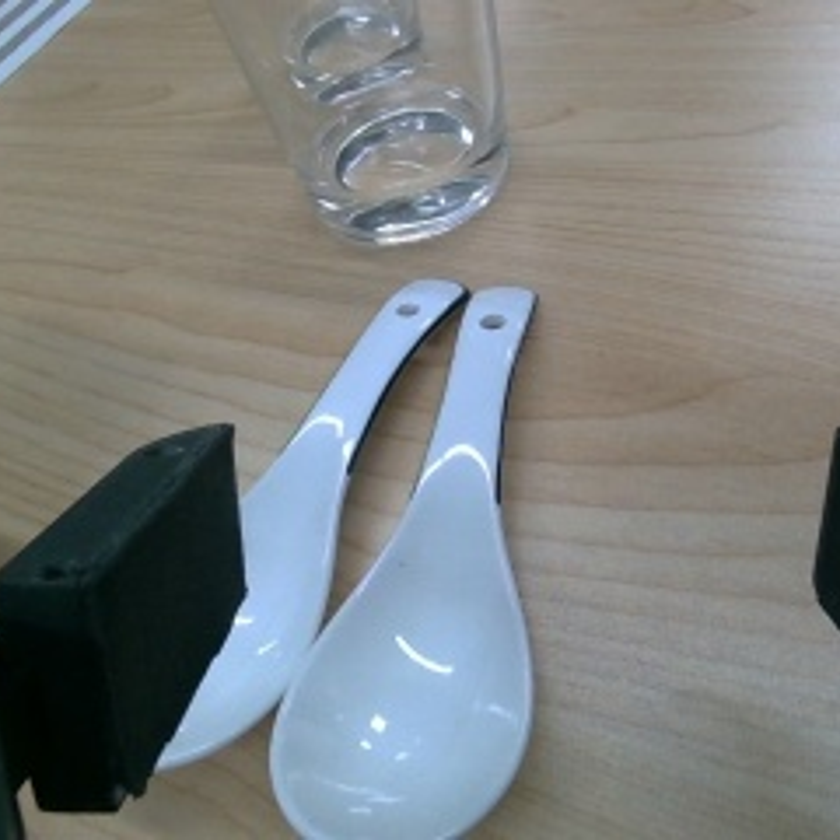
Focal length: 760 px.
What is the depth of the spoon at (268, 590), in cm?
17.2
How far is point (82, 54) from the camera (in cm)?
34.0
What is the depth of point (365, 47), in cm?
17.2
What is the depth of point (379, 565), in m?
0.15
